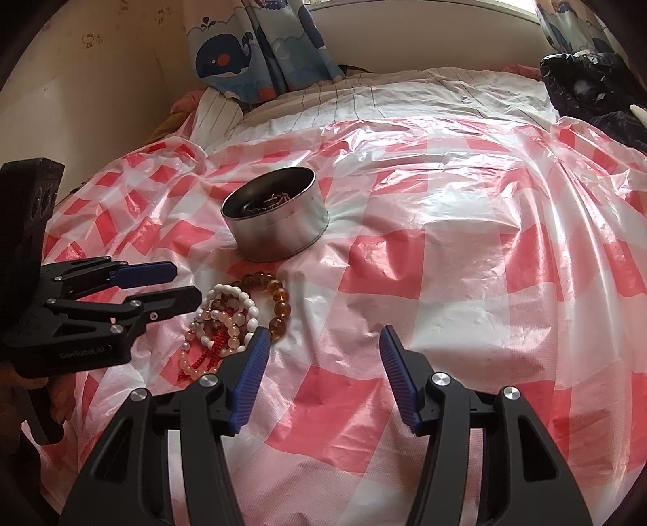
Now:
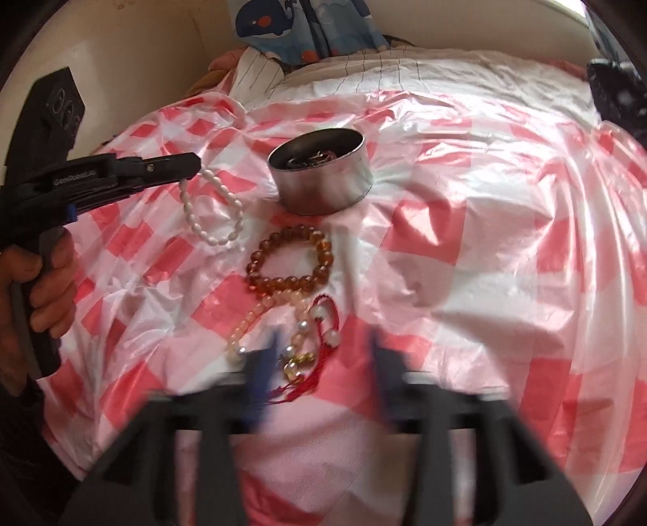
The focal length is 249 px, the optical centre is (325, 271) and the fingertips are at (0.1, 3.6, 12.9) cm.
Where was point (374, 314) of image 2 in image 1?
[337, 363]
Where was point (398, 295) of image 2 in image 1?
[361, 338]
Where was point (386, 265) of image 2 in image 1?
[346, 309]
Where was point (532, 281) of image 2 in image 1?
[502, 303]
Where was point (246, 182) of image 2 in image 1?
[204, 231]
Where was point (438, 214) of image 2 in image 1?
[396, 247]
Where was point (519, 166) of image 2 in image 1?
[478, 180]
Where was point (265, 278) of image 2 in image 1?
[225, 332]
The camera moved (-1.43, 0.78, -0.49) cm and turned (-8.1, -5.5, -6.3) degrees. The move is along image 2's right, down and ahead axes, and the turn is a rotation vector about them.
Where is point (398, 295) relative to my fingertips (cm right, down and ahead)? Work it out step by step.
Match in image 1: (361, 338)
Lens distortion: too large to triangulate
Depth ~ 14.6 cm
Right of the camera = (x - centre x) * depth / focal length = (398 - 325) * 14.6 / 249 = 4.3 cm
Down from the camera = (y - centre y) * depth / focal length = (295 - 271) * 14.6 / 249 = 1.4 cm
Offset = (right, down, depth) - fingertips = (4.3, 1.4, 14.6) - (0.1, 3.6, 12.9) = (4.2, -2.2, 1.7) cm
Between the fingers? no
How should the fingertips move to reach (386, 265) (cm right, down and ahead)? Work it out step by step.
Match in image 1: (346, 309)
Lens distortion: too large to triangulate
Depth ~ 16.2 cm
Right of the camera = (x - centre x) * depth / focal length = (386 - 325) * 16.2 / 249 = 4.0 cm
Down from the camera = (y - centre y) * depth / focal length = (265 - 271) * 16.2 / 249 = -0.4 cm
Offset = (right, down, depth) - fingertips = (4.0, -0.4, 16.2) - (0.1, 3.6, 12.9) = (3.9, -4.0, 3.3) cm
Between the fingers? no
